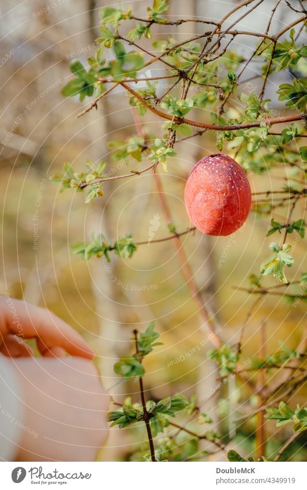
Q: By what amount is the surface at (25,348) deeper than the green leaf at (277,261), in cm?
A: 16.8 cm.
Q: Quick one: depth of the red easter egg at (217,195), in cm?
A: 46.7 cm.
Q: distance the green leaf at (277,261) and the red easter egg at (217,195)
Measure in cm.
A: 6.2 cm.
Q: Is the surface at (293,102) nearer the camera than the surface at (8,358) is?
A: Yes.
